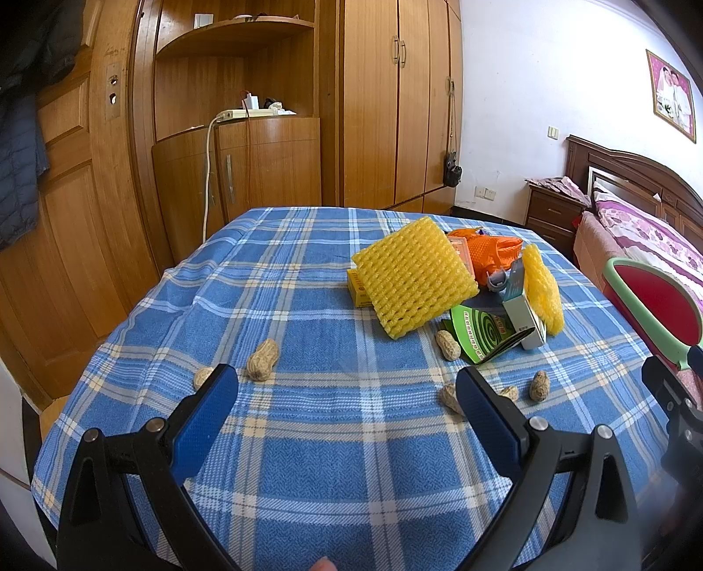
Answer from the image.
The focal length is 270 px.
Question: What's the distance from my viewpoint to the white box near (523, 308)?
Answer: 17 centimeters

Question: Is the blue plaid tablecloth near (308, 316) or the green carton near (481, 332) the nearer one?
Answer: the green carton

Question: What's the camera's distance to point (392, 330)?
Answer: 19 centimeters

